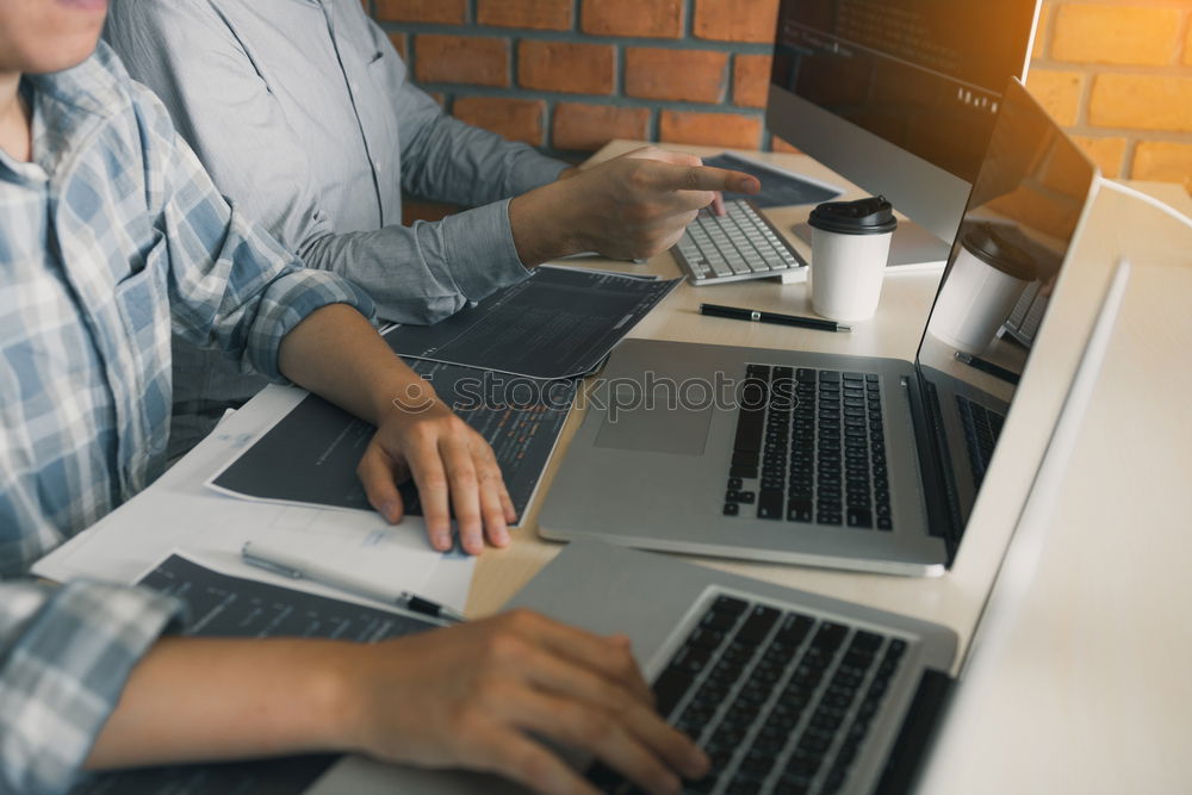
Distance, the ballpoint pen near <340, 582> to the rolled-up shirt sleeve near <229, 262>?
13.9 inches
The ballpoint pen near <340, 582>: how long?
5.3 inches
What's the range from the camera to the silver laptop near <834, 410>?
41.2 inches
